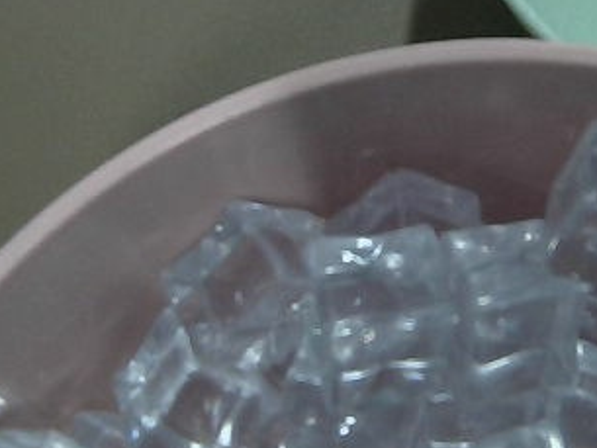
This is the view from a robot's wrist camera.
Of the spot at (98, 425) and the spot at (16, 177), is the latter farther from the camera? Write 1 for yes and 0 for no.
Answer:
1
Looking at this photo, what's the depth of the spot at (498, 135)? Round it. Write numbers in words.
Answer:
Fifteen centimetres
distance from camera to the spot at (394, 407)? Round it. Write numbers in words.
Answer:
Seventeen centimetres
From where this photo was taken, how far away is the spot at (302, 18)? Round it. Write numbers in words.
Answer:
Twenty-four centimetres
